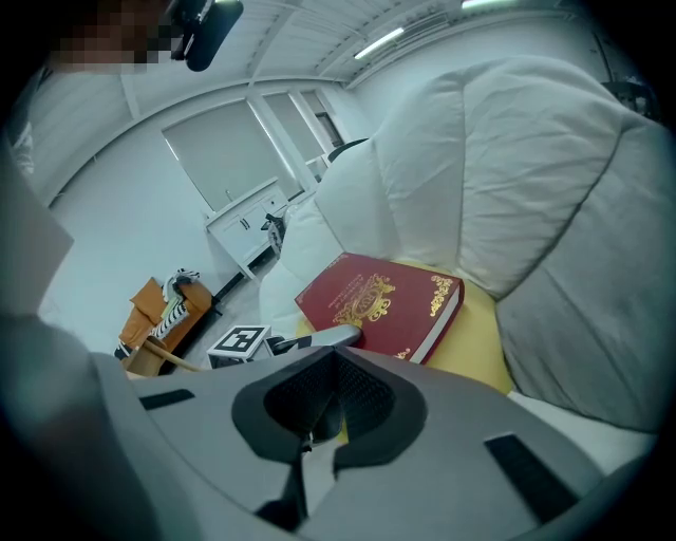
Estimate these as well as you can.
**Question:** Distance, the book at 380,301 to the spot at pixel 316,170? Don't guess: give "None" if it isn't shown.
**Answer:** 337.4cm

